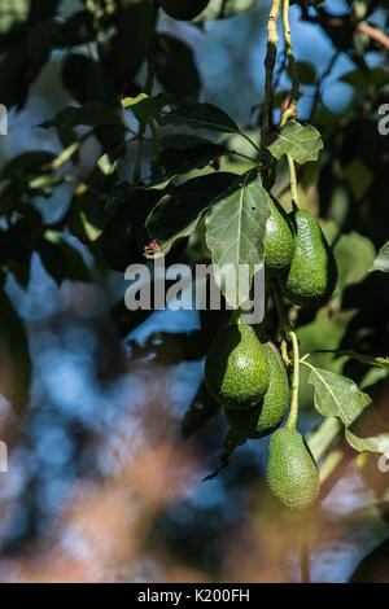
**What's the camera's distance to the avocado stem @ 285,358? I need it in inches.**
I'd say 49.2 inches.

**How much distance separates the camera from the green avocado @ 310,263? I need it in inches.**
The camera is 47.5 inches from the green avocado @ 310,263.

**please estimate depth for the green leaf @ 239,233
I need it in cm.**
114.7 centimetres.

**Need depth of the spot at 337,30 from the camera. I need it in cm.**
It's 175.5 centimetres away.

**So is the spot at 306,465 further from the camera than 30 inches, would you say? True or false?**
true

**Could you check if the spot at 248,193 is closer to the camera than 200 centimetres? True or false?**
true

